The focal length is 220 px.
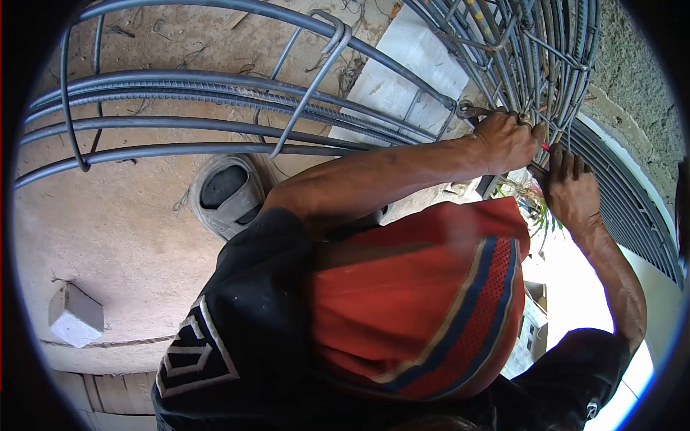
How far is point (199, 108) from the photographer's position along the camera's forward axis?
7.95 inches

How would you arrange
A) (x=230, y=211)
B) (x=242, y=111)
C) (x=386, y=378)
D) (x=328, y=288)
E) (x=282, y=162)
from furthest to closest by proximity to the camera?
(x=282, y=162) → (x=230, y=211) → (x=242, y=111) → (x=328, y=288) → (x=386, y=378)

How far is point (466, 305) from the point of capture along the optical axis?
0.300 feet

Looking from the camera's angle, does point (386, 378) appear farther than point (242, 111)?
No

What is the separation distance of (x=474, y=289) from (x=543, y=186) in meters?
0.219

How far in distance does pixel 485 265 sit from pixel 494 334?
3.7 centimetres

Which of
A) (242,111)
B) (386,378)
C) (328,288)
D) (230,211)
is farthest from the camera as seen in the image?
(230,211)

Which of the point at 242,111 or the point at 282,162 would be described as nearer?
the point at 242,111

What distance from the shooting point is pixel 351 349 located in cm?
10.0

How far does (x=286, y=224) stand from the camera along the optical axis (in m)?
0.164

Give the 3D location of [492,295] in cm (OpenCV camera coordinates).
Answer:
(7.2, 4.2, 9.2)

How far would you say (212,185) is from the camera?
0.262 m

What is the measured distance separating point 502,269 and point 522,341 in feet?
14.605

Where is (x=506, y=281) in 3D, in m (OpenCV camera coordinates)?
(0.083, 0.037, 0.095)

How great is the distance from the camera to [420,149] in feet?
0.712

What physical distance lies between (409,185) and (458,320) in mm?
146

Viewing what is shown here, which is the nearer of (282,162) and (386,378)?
(386,378)

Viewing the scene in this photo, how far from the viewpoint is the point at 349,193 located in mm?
192

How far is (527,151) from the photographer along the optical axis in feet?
0.628

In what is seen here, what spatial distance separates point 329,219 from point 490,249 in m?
0.144

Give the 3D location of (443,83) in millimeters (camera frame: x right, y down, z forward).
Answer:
(159, -229, 320)

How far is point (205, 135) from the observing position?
0.760ft

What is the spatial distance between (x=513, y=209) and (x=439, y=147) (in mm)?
223
